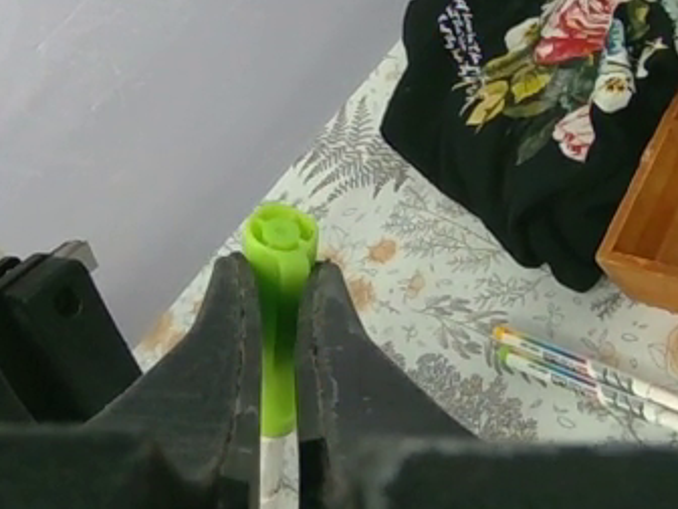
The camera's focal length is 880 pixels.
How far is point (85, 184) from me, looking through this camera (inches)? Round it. 28 inches
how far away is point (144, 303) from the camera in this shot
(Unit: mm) 783 millimeters
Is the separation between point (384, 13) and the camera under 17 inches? no
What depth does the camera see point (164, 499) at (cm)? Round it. 4 centimeters
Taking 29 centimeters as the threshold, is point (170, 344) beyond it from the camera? yes
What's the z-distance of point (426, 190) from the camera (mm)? 634 millimeters
